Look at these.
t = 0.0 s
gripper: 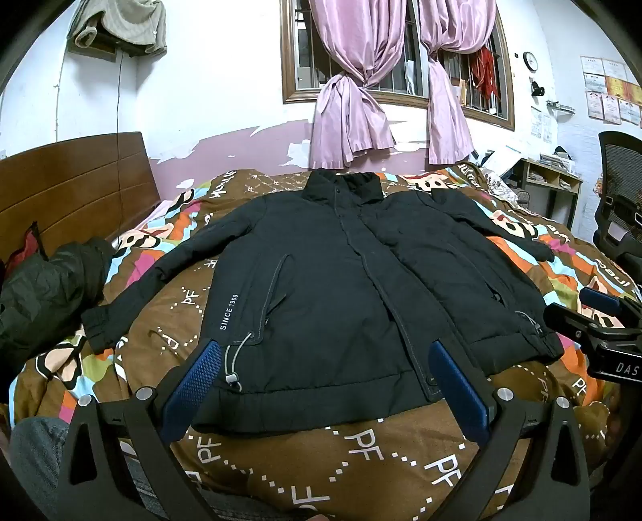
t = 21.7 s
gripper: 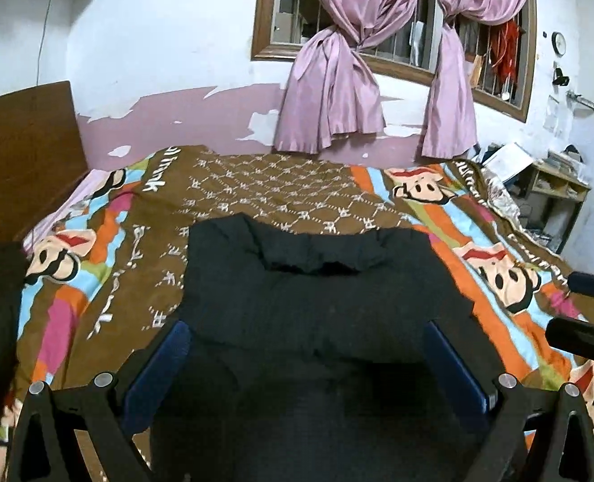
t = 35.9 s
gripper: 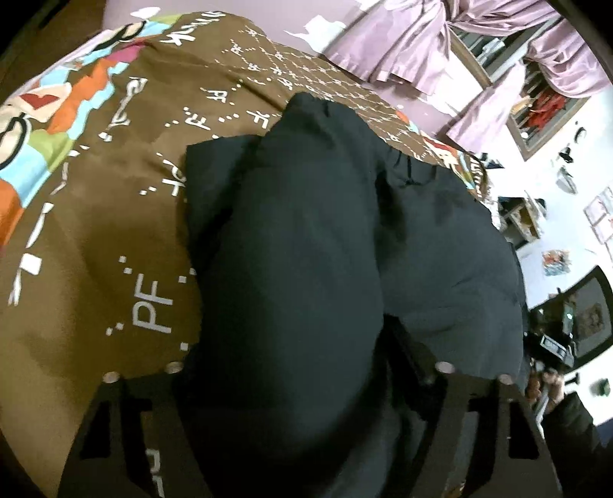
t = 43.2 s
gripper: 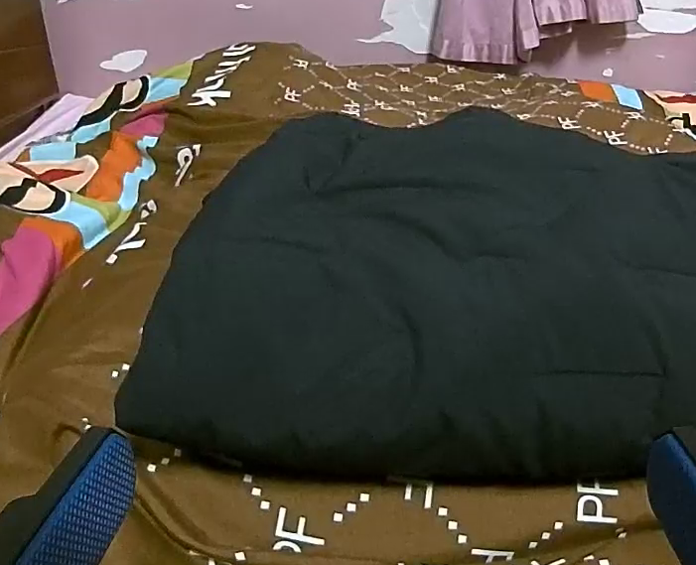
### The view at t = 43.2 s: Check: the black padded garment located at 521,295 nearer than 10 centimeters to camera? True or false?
false

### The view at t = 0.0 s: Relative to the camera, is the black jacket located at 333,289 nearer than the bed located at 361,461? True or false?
false

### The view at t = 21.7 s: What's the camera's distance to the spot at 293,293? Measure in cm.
41.2 centimeters

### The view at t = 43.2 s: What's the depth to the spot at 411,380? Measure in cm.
27.3 centimeters

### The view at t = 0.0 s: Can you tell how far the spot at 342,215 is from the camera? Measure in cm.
63.0 centimeters

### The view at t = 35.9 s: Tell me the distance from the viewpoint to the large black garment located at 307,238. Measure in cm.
9.7 centimeters

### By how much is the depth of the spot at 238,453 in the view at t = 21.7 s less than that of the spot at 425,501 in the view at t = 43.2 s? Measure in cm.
8.9 centimeters

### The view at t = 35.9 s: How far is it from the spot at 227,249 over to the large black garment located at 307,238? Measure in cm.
3.4 centimeters

